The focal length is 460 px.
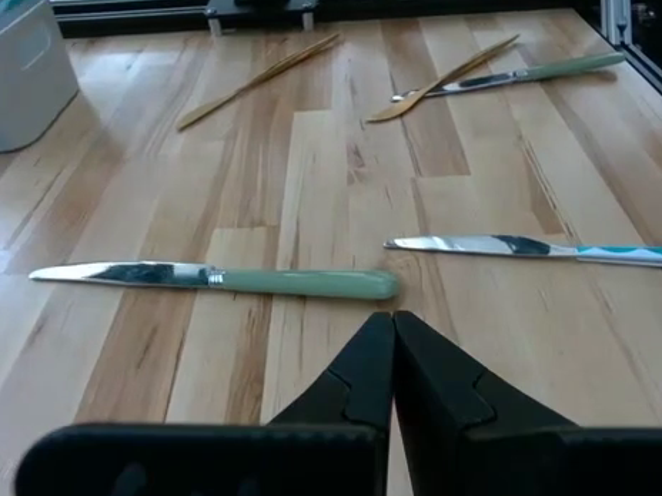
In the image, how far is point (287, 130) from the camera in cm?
38.3

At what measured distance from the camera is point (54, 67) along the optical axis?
423 millimetres

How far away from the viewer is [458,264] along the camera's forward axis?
0.265 meters

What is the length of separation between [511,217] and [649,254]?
7.9 cm

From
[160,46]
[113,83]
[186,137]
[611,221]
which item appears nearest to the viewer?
[611,221]

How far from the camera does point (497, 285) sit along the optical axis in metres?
0.252

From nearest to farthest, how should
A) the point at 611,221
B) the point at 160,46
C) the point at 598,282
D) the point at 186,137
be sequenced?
the point at 598,282, the point at 611,221, the point at 186,137, the point at 160,46

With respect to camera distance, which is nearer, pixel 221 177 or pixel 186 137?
pixel 221 177

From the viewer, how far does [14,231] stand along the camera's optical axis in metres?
0.319

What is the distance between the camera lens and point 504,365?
0.218 metres

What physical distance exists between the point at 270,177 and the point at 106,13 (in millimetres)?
394

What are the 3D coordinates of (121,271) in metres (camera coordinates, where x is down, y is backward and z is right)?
(0.014, -0.280, -0.124)

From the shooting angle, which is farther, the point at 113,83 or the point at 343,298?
the point at 113,83

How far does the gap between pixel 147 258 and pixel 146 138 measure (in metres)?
0.145

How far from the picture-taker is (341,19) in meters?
0.539

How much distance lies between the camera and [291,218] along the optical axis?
30.5 centimetres

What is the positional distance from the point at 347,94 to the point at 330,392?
384 millimetres

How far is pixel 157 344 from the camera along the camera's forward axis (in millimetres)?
245

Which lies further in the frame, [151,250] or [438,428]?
[151,250]

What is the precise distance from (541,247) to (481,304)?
0.057 metres

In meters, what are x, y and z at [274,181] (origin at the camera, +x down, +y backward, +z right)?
(-0.047, -0.335, -0.040)

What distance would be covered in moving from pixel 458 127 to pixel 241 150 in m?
0.173

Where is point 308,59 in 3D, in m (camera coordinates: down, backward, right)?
(-0.193, -0.475, -0.022)
